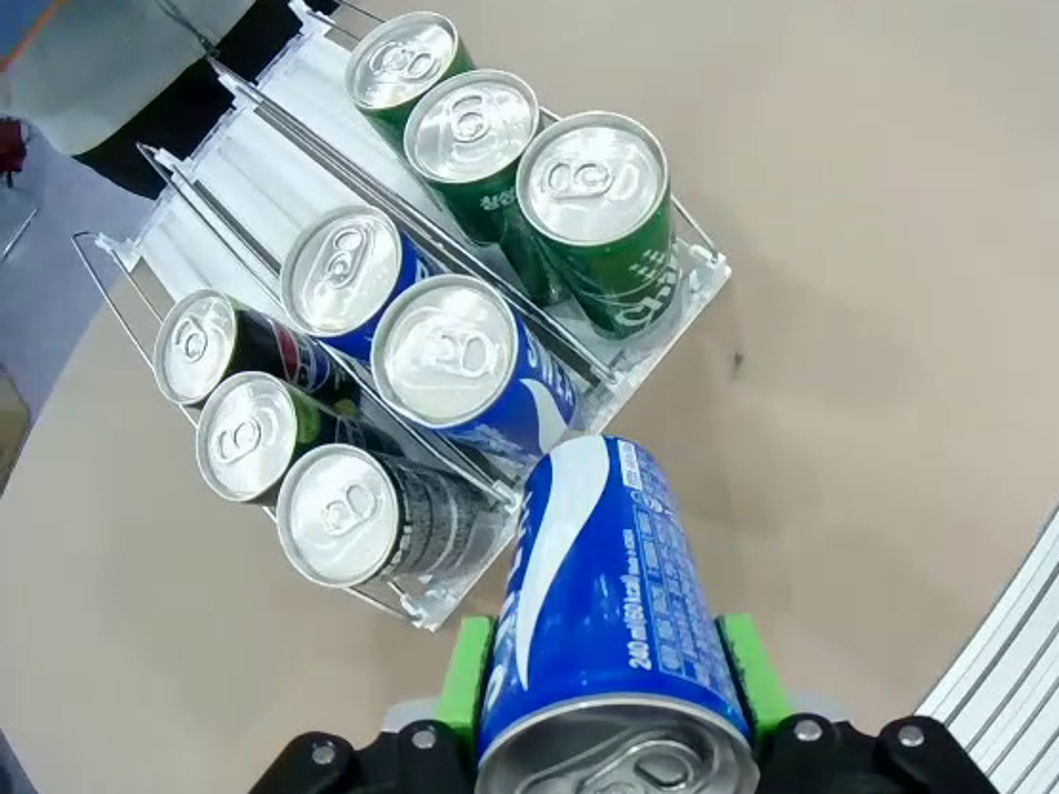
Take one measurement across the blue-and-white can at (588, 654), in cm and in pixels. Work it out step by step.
Real size ~ 4.4 cm
Edges: (490, 654), (726, 654)
Apparent size = 726 - 490 = 236 px
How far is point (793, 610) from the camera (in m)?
0.331
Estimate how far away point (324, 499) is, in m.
0.237
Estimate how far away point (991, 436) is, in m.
0.328
